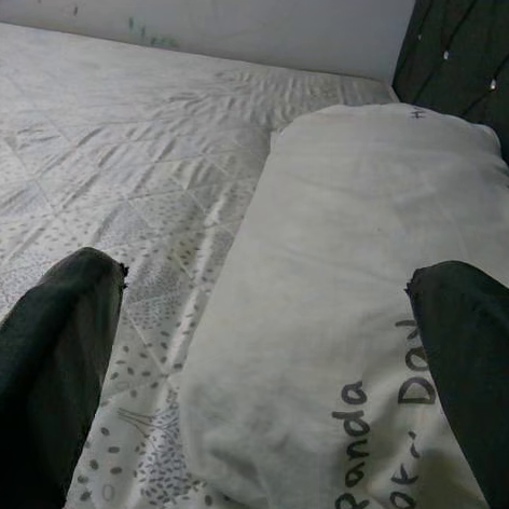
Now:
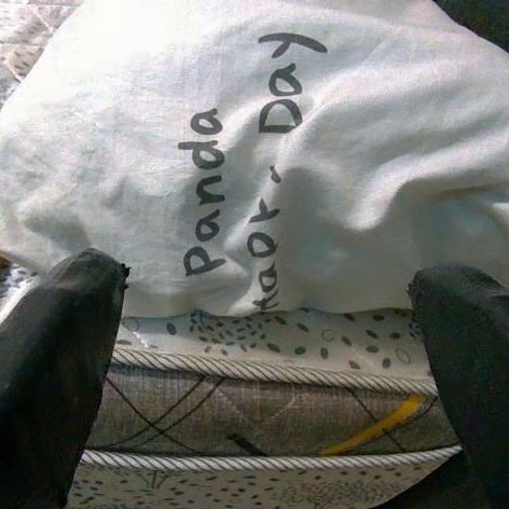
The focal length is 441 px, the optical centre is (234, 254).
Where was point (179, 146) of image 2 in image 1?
[332, 414]
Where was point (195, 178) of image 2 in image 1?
[346, 443]
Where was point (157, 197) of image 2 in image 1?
[315, 453]
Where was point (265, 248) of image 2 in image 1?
[406, 504]
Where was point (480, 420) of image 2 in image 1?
on the gripper
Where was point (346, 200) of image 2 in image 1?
hidden
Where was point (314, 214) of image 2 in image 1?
[451, 480]
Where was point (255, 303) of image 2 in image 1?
out of view
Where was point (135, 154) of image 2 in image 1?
[296, 414]
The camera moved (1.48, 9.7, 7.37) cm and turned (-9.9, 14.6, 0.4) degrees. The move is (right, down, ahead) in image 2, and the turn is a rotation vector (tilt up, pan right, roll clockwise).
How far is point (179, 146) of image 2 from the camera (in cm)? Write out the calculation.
In image 1: (332, 414)
Lens distortion: small
With the camera's turn undone = (332, 414) rotated by (9.9, -14.6, -0.4) degrees = (217, 329)
Disparity in y = 329 - 146 = 183 px
Pixels from centre = 329 - 254 = 75 px
Depth = (focal length × move down - pixels from centre × move ahead) / disparity = (441 × 9.7 - 75 × 7.37) / 183 = (4277.7 - 552.75) / 183 = 3724.95 / 183 = 20.4 cm
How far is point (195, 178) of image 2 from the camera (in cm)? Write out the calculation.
In image 1: (346, 443)
Lens distortion: small
With the camera's turn undone = (346, 443) rotated by (9.9, -14.6, -0.4) degrees = (229, 353)
Disparity in y = 353 - 178 = 175 px
Pixels from centre = 353 - 254 = 99 px
Depth = (focal length × move down - pixels from centre × move ahead) / disparity = (441 × 9.7 - 99 × 7.37) / 175 = (4277.7 - 729.63) / 175 = 3548.07 / 175 = 20.3 cm
